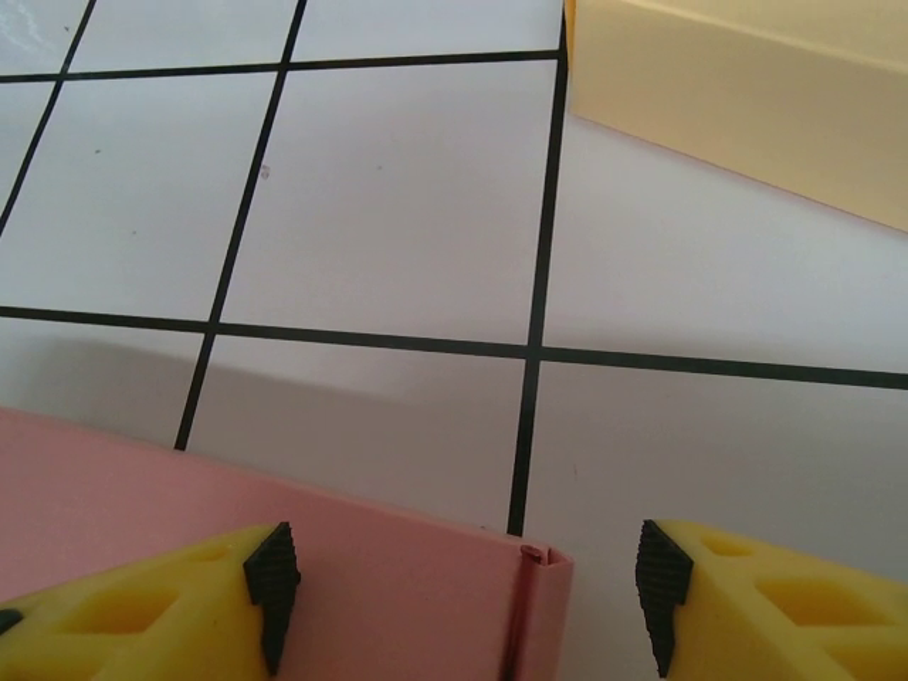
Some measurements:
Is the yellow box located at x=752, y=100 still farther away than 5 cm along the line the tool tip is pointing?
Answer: Yep
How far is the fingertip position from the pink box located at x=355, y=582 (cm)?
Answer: About 1.9 cm
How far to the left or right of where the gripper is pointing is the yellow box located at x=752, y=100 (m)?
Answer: Right 0.068 m
